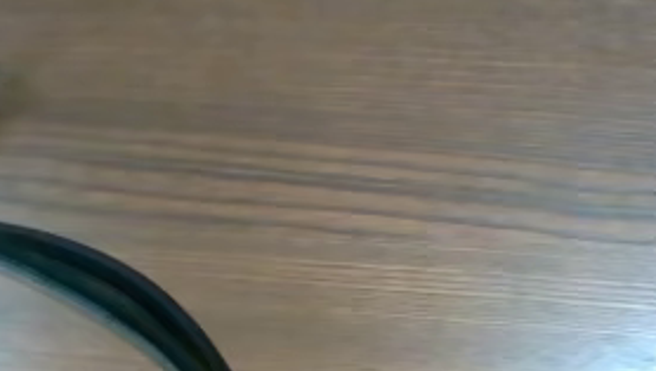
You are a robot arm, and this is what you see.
(1) What's the distance between the spot at pixel 345,218 and the spot at pixel 336,211, in millimetres?
Solution: 5
(2) Need depth of the spot at pixel 192,1 from the camera. Answer in millimetres.
Solution: 312
(3) How far off is the spot at pixel 345,218 from whoever took this picture, in millimetres?
Solution: 324
(4) What's the depth of the spot at pixel 624,358 in this frame, in millimetres?
Solution: 328
(5) Quick one: depth of the spot at pixel 64,3, in millimetres?
Solution: 315
(6) Guess how far the spot at pixel 336,211 is from the lens. Answer in millimetres.
Solution: 324
(7) Give me the range from the camera to the spot at pixel 156,237. Answer in millimetres.
Solution: 330
